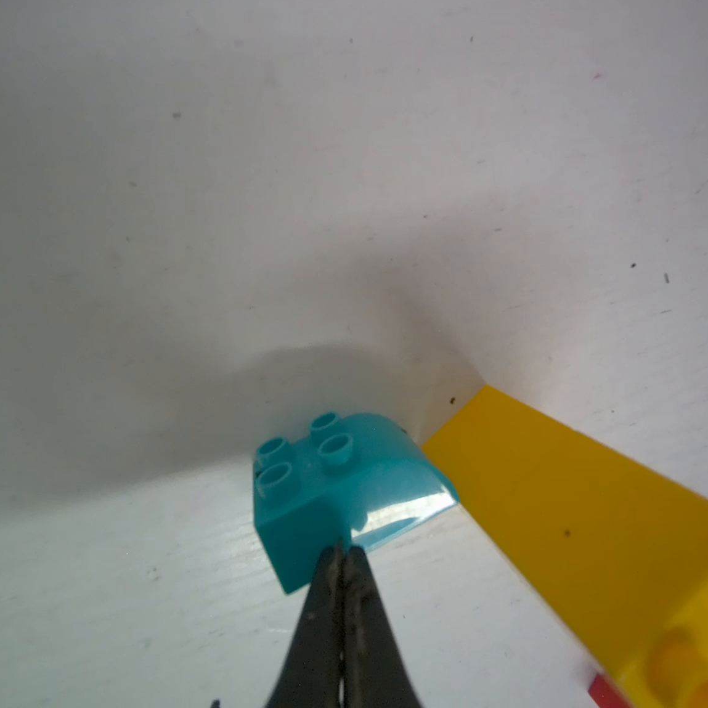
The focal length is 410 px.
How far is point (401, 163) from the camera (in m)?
0.118
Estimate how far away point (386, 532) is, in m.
0.096
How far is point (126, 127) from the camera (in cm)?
10.3
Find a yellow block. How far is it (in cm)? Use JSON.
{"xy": [658, 573], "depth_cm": 6.9}
